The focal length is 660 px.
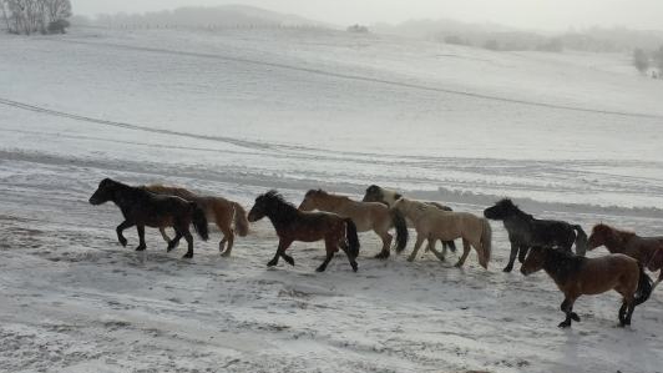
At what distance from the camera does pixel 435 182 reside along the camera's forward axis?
21.6m

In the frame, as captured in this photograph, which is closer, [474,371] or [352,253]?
[474,371]

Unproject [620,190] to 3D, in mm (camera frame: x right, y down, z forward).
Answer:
(9684, 123, 22152)

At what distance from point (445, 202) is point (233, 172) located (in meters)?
6.66

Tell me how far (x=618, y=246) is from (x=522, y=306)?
337 centimetres

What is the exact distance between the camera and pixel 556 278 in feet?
29.0

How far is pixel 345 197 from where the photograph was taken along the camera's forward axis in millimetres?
12309

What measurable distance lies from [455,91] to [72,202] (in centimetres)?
4400

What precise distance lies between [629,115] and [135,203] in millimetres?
48390

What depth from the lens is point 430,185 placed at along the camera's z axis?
2104cm

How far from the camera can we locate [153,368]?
641cm

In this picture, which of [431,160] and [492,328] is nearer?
[492,328]

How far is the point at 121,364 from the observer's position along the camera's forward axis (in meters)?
6.42

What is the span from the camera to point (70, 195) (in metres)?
15.1

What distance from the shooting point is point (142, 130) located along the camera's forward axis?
31.8 metres

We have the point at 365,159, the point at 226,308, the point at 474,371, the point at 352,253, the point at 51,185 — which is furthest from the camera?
the point at 365,159

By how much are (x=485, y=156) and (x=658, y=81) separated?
201 feet

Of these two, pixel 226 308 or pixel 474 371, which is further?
pixel 226 308

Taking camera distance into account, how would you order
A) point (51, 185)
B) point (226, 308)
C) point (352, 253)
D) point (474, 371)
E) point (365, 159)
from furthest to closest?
point (365, 159) → point (51, 185) → point (352, 253) → point (226, 308) → point (474, 371)

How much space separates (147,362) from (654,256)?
8030mm

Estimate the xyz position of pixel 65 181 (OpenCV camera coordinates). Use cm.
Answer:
(-675, -13, 1657)

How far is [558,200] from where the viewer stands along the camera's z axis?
748 inches

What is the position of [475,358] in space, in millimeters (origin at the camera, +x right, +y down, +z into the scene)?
(1565, 1870, 7204)
